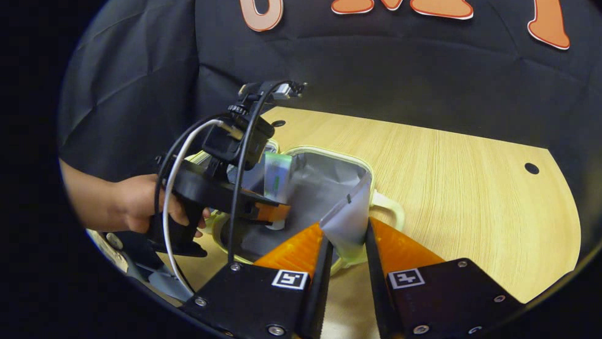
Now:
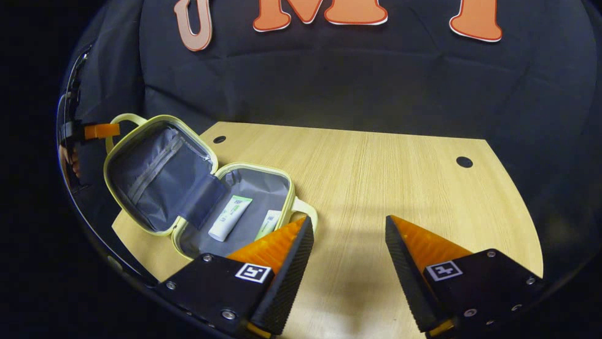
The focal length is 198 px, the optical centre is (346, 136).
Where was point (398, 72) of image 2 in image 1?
[479, 69]
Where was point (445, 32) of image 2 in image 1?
[524, 35]
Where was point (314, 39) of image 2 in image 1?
[396, 27]
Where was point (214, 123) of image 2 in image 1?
[272, 108]
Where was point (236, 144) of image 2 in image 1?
[297, 129]
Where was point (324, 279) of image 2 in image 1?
hidden
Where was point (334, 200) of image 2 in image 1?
[410, 195]
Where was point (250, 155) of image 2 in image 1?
[314, 141]
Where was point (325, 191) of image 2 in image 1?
[401, 185]
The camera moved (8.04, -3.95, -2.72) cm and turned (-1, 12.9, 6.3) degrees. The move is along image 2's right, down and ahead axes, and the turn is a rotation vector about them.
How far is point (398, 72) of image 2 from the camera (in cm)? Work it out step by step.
In image 1: (479, 69)
Lens distortion: too large to triangulate
Depth ≈ 46.0 cm
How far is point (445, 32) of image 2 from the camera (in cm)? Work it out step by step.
In image 1: (524, 35)
Lens distortion: too large to triangulate
Depth ≈ 35.6 cm
